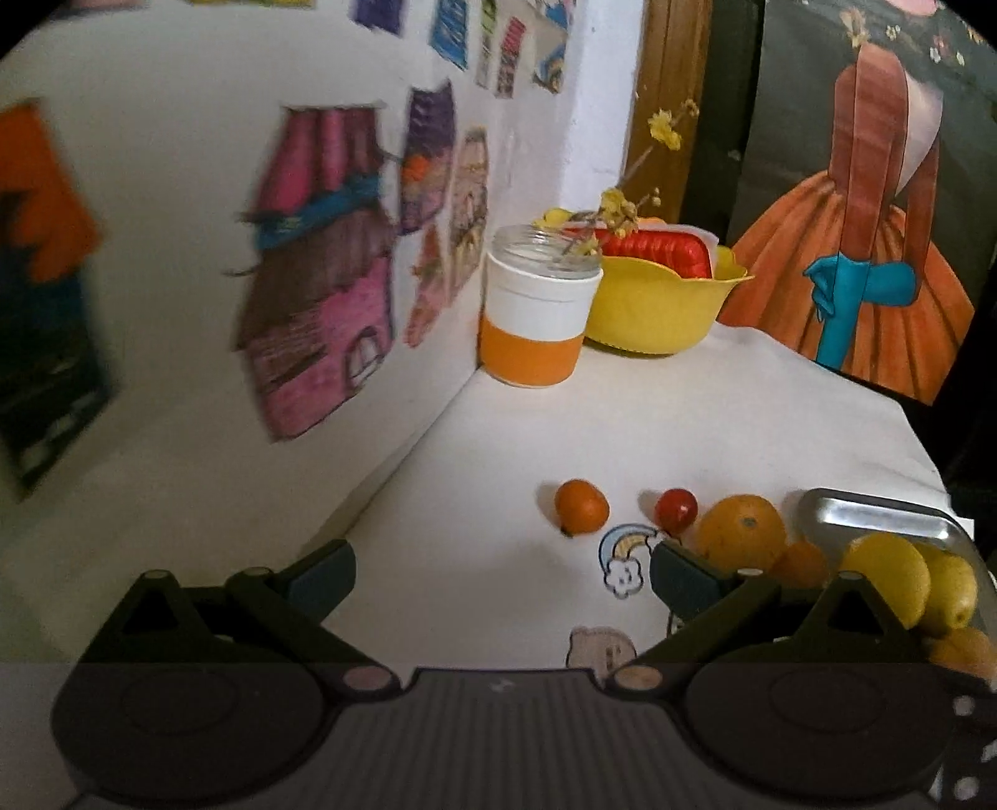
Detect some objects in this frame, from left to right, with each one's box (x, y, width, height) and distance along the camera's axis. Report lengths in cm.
1. pink paper house drawing: [235, 108, 161, 333]; 14.2 cm
2. white and orange jar: [480, 226, 123, 162]; 29.3 cm
3. yellow flower: [532, 208, 41, 21]; 44.3 cm
4. orange fruit: [555, 479, 55, 56]; 22.2 cm
5. yellow plastic bowl: [585, 247, 168, 108]; 35.1 cm
6. yellow flower: [599, 188, 28, 29]; 29.9 cm
7. yellow flower: [648, 110, 26, 33]; 28.5 cm
8. red cherry tomato: [654, 488, 44, 50]; 23.4 cm
9. orange fruit: [693, 495, 94, 78]; 19.9 cm
10. orange fruit: [768, 540, 62, 49]; 19.5 cm
11. silver metal tray: [795, 488, 202, 154]; 25.0 cm

